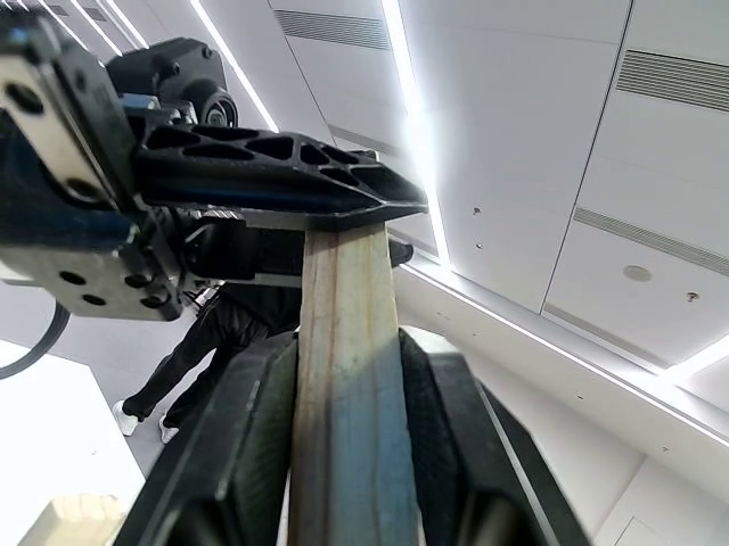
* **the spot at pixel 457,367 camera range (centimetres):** 7.4
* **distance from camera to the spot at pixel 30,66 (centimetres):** 8.2
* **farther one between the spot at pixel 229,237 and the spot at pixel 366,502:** spot at pixel 229,237
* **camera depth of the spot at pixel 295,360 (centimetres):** 9.4
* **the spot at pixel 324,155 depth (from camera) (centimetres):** 11.6
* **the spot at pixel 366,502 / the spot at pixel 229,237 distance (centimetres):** 12.6
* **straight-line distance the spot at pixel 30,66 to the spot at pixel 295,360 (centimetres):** 9.8
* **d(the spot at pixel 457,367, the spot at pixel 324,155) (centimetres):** 8.3
